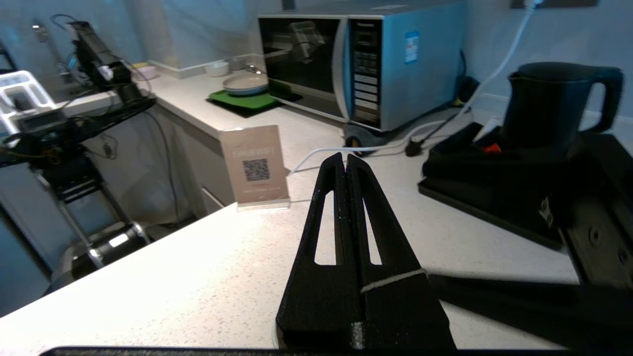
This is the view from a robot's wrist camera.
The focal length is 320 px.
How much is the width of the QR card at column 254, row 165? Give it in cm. It measures about 10.1 centimeters.
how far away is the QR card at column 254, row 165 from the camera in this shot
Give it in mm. I'd say 575 millimeters.
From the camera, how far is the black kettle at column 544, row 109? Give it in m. 0.563 meters, roughly.
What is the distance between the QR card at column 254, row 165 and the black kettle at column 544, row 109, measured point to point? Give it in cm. Around 52.3 centimeters, point to point.
